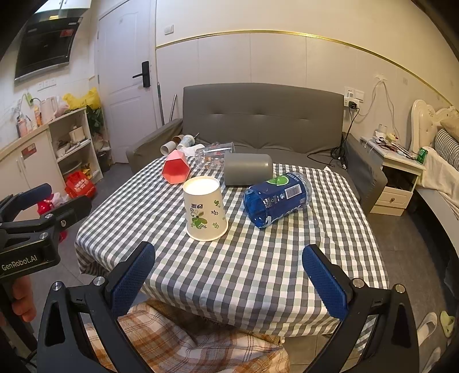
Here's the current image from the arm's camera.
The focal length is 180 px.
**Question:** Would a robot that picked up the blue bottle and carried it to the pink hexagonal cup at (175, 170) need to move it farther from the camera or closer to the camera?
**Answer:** Farther

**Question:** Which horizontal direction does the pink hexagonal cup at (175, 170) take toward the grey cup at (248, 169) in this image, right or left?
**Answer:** Right

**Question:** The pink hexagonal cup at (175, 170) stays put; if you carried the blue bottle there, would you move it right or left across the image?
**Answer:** Left

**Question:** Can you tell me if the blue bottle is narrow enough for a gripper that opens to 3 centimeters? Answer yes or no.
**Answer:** No

